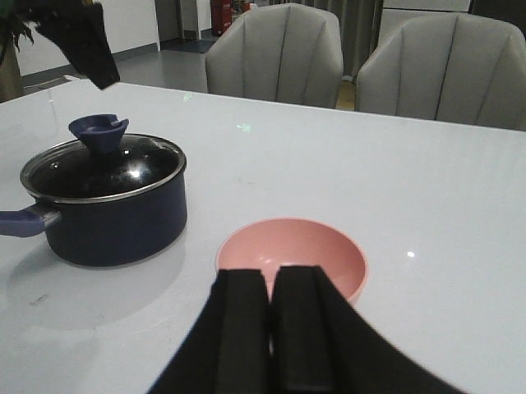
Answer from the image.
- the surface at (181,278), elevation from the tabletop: 0 mm.
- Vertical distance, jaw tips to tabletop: 203 mm.
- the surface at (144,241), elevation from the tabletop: 26 mm.
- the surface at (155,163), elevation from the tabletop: 92 mm.
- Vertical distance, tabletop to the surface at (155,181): 88 mm.
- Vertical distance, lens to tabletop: 288 mm.
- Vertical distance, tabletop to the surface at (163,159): 92 mm.
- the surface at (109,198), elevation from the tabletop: 88 mm.
